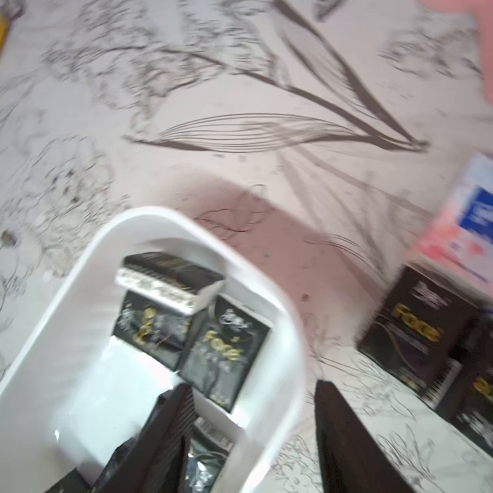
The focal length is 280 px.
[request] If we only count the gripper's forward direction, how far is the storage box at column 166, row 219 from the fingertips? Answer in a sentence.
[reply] For the fingertips to be even with the storage box at column 166, row 219, the arm must advance 11.3 cm.
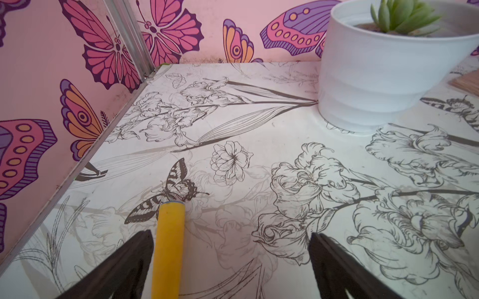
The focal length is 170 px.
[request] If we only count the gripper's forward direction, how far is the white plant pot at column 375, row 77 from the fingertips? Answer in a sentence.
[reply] For the fingertips to be even with the white plant pot at column 375, row 77, the arm must advance 11.2 cm.
